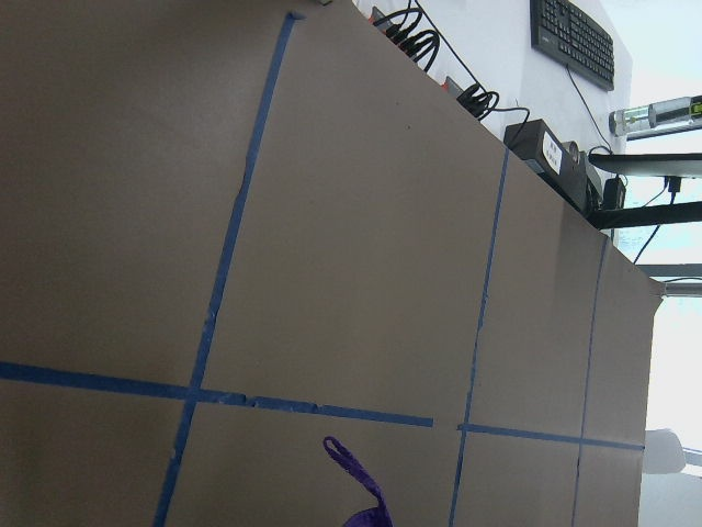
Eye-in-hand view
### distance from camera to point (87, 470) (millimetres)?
337 mm

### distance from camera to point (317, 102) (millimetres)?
485 mm

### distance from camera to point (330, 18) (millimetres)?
499 mm

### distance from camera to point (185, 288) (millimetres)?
389 mm

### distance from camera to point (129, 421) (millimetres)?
357 mm

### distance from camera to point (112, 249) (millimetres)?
350 mm

